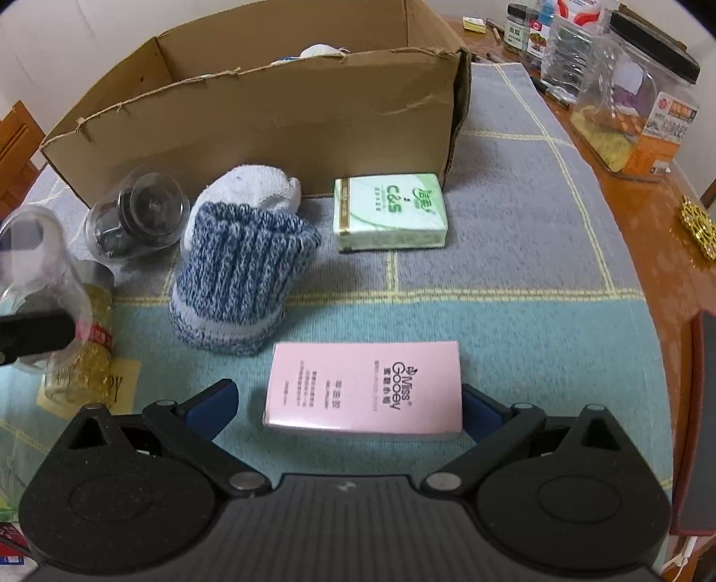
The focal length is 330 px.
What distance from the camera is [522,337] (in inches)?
6.27

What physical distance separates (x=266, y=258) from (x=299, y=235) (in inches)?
0.65

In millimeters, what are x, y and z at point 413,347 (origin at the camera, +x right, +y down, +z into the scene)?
(26, 16, 128)

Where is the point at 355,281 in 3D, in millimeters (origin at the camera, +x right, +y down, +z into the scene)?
(5, -14, 185)

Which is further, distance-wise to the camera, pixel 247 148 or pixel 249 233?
pixel 247 148

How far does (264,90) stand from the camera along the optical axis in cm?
13.5

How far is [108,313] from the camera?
0.177 meters

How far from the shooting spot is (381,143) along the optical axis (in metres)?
0.168

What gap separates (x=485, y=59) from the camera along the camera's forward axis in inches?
11.90

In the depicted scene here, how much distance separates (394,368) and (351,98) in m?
0.128

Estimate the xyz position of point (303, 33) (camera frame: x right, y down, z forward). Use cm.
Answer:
(-4.5, -28.6, 25.9)

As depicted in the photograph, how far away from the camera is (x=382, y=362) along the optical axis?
4.99 inches

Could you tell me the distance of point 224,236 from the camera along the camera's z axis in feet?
0.379

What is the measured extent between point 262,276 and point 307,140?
0.087 metres

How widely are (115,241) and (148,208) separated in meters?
0.035

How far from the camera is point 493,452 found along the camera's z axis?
0.065 metres

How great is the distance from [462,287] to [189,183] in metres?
0.182

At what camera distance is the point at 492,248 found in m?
0.185

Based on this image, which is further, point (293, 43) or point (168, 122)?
point (293, 43)

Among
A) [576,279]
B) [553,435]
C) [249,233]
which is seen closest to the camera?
[553,435]

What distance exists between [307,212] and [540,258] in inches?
5.97

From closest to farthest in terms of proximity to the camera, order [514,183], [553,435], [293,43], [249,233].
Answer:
[553,435], [249,233], [514,183], [293,43]

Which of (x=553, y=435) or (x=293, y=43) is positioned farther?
(x=293, y=43)
